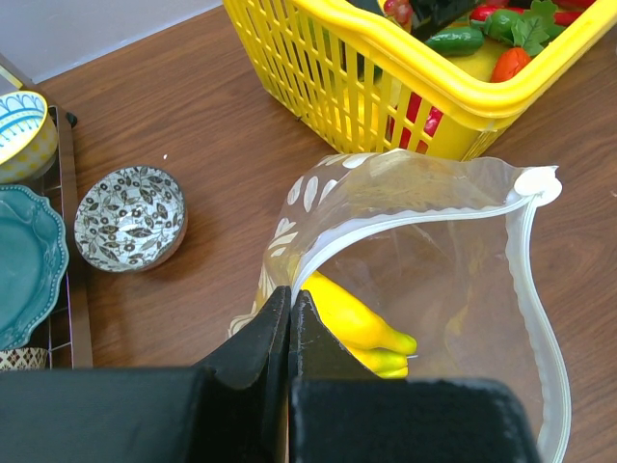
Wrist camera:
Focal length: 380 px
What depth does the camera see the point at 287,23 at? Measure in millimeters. ~281 mm.
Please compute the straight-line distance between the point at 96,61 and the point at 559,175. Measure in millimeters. ~620 mm.
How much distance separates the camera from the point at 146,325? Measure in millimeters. ~396 mm.
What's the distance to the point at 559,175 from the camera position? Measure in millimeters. ~413 mm.
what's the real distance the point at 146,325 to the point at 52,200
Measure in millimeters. ~183 mm.
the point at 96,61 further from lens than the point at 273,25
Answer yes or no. Yes.
